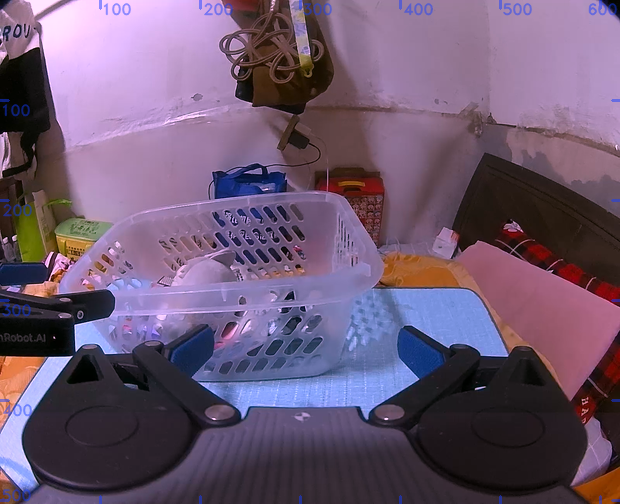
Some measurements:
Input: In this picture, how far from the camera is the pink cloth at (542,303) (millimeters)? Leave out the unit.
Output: 522
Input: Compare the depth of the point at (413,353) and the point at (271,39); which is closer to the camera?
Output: point at (413,353)
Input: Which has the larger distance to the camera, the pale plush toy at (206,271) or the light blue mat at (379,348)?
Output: light blue mat
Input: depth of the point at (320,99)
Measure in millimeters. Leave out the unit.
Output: 871
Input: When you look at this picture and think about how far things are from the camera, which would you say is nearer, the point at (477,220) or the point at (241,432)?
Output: point at (241,432)
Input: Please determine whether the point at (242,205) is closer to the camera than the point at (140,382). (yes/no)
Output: no
